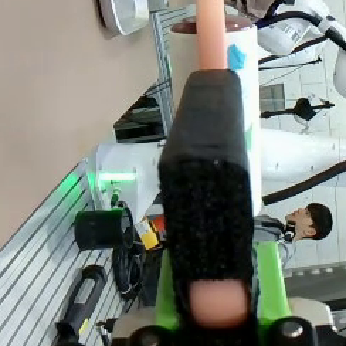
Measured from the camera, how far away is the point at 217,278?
106 mm

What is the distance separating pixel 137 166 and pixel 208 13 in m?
0.97

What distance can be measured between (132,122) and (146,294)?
4.280 ft

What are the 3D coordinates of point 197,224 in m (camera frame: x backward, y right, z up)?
(-0.101, 0.005, -0.010)

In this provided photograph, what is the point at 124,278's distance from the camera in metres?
1.18

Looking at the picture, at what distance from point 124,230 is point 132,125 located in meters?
1.44

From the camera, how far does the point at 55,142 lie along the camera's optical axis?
2.017ft

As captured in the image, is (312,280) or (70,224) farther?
(312,280)

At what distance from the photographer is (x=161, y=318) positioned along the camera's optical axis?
4.60 inches

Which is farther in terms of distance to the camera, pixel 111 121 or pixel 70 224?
pixel 70 224

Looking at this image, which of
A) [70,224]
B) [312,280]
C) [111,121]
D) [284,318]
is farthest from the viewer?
[312,280]

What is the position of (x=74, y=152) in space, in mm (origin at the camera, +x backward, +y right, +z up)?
(-677, -132, 27)

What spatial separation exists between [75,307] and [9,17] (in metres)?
0.57

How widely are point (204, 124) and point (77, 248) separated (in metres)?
0.93

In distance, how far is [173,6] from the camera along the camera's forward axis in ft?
7.71

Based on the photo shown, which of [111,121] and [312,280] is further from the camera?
[312,280]

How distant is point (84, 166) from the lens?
1.07 m

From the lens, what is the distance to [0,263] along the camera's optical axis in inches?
27.56

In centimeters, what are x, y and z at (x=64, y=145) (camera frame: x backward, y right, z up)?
(-64.5, -13.9, 3.4)

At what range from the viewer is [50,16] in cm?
61.8

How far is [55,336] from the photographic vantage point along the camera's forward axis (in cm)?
84.5

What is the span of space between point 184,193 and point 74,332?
83.3 centimetres

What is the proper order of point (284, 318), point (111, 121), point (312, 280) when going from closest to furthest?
point (284, 318) < point (111, 121) < point (312, 280)
